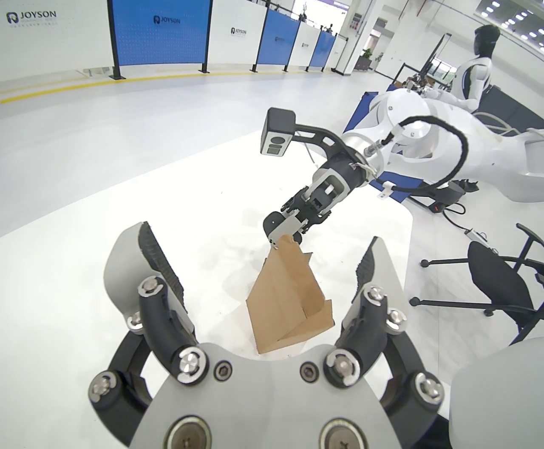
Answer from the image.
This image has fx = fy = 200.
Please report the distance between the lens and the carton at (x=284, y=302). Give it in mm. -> 202 mm
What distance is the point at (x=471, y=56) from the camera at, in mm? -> 4031 mm
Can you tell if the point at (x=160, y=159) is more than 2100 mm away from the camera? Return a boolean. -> false
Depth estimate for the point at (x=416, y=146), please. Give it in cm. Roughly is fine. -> 28 cm
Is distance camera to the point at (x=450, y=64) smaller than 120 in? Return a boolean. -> false
